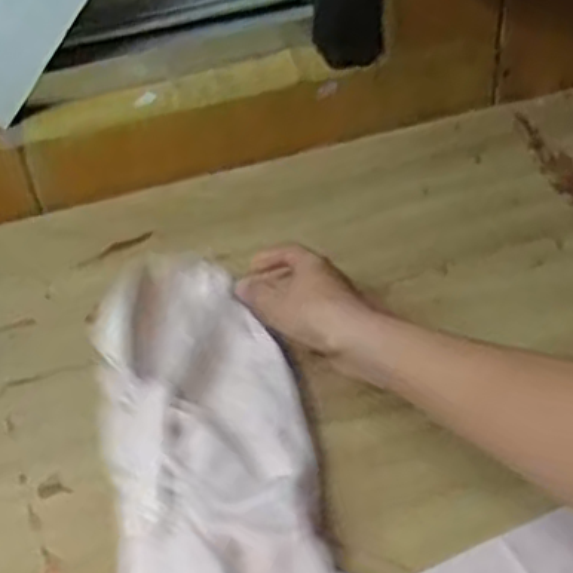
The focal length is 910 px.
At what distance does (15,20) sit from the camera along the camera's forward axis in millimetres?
680

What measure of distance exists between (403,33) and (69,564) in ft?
1.589

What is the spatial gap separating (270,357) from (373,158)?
0.803 ft

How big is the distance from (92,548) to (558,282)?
1.159ft

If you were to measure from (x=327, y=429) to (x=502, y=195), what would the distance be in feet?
0.866

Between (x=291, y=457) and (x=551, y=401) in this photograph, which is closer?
(x=551, y=401)

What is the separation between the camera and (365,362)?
49.1 centimetres

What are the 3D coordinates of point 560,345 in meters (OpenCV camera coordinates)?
(0.185, 0.039, 0.610)

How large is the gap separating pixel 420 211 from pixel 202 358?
0.796ft

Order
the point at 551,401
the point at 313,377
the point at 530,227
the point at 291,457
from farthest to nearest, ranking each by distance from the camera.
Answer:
the point at 530,227 > the point at 313,377 > the point at 291,457 > the point at 551,401

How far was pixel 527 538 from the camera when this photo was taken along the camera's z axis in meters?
0.497

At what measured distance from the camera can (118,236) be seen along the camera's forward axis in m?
0.711

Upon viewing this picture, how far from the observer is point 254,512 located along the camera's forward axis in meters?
0.482

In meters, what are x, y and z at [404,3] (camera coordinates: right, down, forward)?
(0.096, -0.231, 0.728)

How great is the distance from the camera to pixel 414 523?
522 mm

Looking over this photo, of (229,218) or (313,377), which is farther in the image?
(229,218)

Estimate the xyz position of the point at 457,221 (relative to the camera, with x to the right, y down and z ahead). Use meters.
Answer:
(0.136, -0.051, 0.712)

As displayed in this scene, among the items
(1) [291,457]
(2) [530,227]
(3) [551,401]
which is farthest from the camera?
(2) [530,227]

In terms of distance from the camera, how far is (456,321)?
622 millimetres

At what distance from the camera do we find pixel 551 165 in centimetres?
73.7

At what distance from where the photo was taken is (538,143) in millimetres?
754

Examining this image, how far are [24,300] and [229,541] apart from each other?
0.928ft
